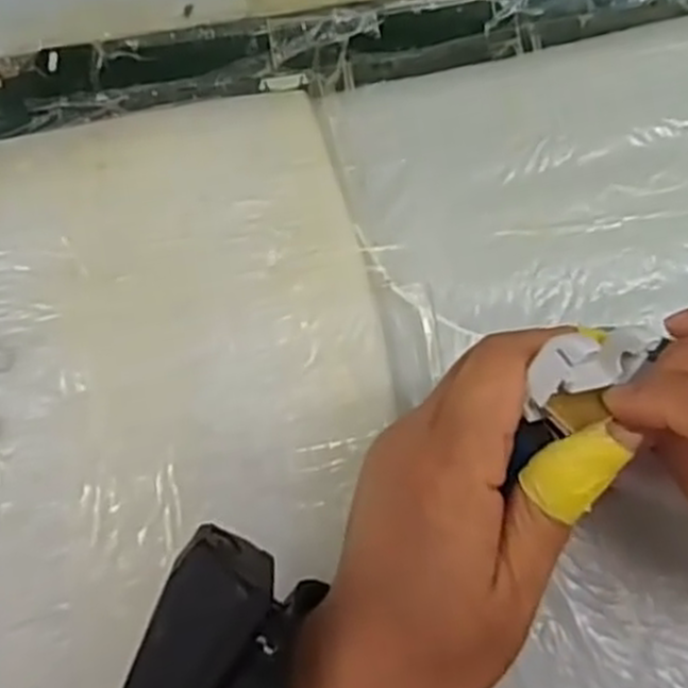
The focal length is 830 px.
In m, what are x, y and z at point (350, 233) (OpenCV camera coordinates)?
(0.003, -0.051, 0.372)

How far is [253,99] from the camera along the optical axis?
382 mm

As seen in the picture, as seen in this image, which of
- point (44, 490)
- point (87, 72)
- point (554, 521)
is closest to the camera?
point (554, 521)

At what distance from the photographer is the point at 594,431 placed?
0.782 feet

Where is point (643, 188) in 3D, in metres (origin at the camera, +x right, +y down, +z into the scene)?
(0.140, -0.072, 0.373)

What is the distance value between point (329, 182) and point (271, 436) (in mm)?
115

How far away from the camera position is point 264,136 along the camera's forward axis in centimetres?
37.9

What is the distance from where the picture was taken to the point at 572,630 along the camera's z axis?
34.5 cm

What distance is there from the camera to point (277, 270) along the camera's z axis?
14.53 inches

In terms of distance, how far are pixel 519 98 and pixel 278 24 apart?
12.5 centimetres

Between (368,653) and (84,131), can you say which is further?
(84,131)

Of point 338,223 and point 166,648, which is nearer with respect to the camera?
point 166,648

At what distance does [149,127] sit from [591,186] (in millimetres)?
209

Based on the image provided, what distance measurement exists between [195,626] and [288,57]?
259mm

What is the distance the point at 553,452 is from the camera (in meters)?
0.243

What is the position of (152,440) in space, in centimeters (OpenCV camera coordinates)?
(-7.8, 3.7, 35.9)

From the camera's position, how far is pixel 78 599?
1.153 ft

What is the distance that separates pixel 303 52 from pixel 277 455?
0.629 feet

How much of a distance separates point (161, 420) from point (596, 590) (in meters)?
0.188

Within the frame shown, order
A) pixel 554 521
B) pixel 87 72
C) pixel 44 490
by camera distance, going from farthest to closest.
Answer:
pixel 87 72, pixel 44 490, pixel 554 521

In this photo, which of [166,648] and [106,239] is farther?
[106,239]

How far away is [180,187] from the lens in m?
0.374

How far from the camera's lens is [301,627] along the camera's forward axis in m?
0.288
